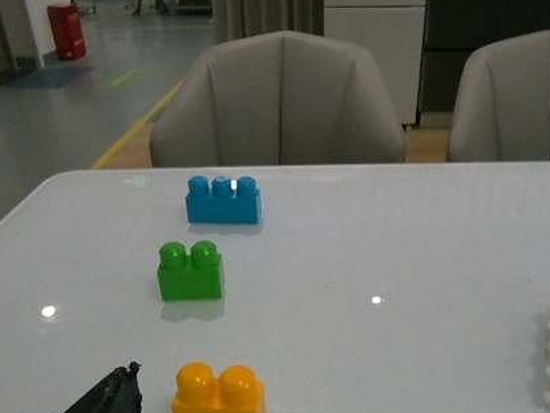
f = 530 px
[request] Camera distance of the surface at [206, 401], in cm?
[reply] approx. 37.0 cm
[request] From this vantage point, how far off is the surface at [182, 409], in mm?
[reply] approx. 374 mm
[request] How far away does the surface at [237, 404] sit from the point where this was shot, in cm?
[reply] approx. 36.5 cm
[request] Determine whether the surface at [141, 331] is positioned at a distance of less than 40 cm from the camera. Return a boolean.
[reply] false
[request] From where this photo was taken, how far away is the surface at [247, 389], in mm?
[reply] approx. 365 mm
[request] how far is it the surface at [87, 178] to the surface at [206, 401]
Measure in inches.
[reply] approx. 23.6 in
